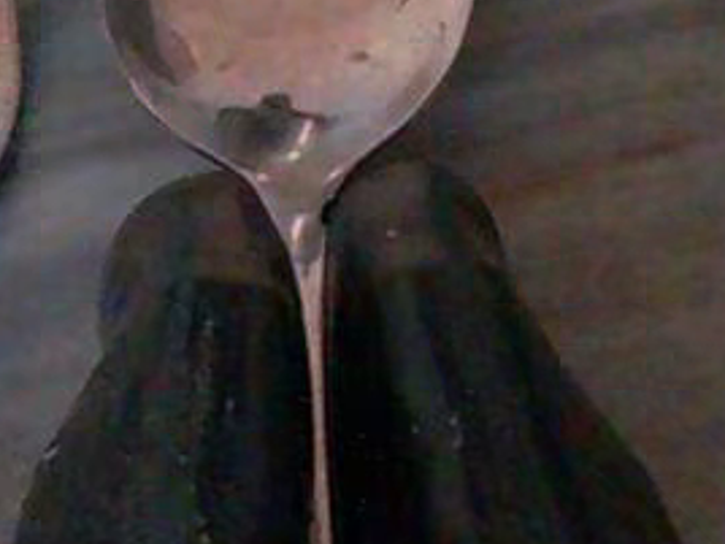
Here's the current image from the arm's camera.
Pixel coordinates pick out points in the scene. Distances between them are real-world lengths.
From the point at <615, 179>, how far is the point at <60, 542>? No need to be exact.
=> 66 millimeters
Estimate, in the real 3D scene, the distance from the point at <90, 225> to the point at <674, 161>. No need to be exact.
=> 58 millimeters
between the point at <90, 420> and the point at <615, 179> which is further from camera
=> the point at <615, 179>
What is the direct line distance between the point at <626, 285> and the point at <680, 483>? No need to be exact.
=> 19 millimeters
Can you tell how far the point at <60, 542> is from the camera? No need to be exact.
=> 62 millimeters
